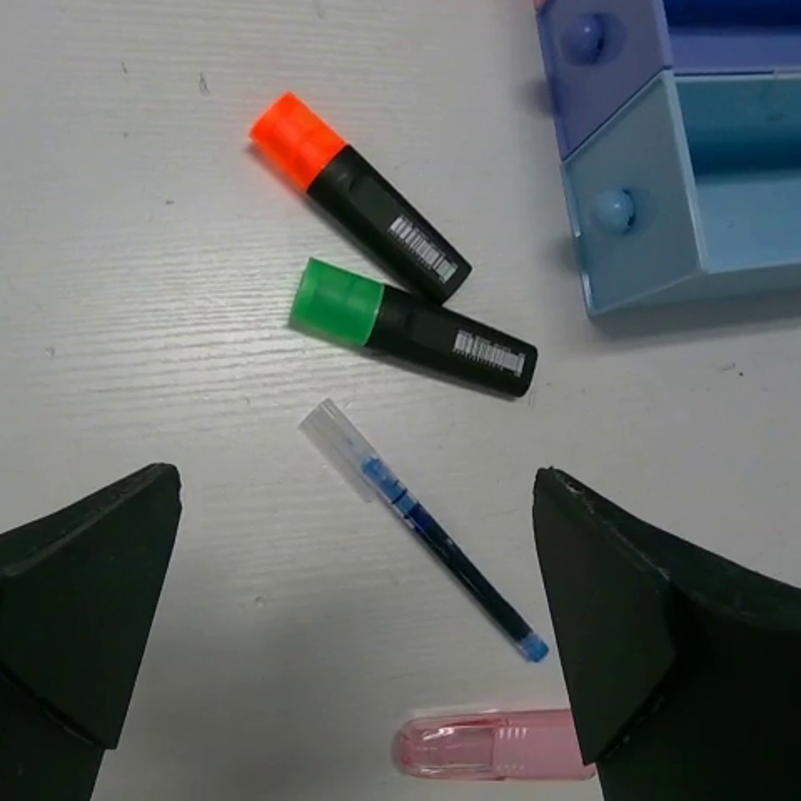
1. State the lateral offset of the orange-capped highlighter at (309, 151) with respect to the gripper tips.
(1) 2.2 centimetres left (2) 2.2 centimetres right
1
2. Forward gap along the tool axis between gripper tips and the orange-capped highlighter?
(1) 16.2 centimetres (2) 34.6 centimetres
1
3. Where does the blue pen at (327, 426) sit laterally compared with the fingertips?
1.5 centimetres left
